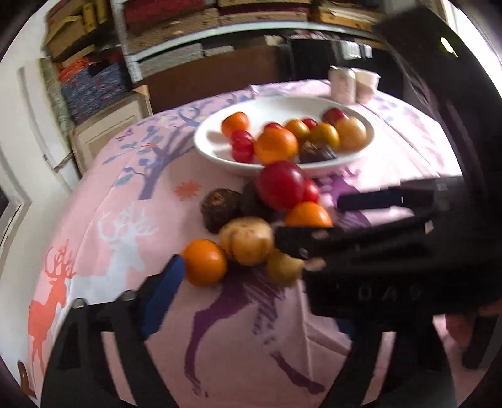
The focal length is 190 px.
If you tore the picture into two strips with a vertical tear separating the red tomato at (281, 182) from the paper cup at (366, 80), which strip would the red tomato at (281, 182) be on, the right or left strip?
Left.

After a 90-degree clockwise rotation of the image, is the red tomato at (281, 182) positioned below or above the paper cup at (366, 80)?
Above.

